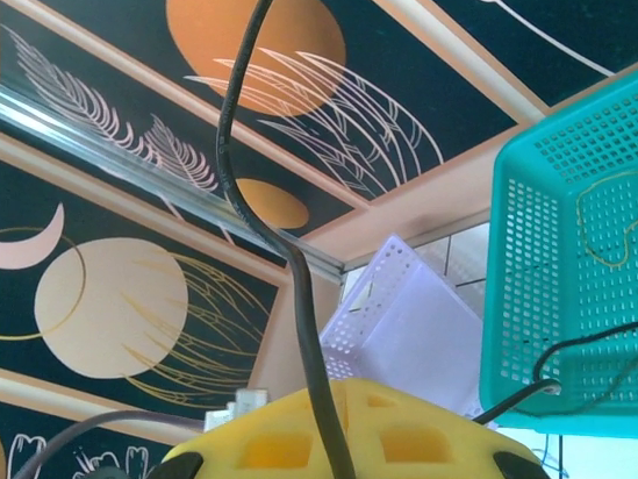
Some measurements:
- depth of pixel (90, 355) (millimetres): 789
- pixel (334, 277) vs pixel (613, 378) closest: pixel (613, 378)
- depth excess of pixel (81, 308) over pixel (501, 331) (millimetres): 323
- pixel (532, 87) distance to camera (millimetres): 515
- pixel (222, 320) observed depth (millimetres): 925
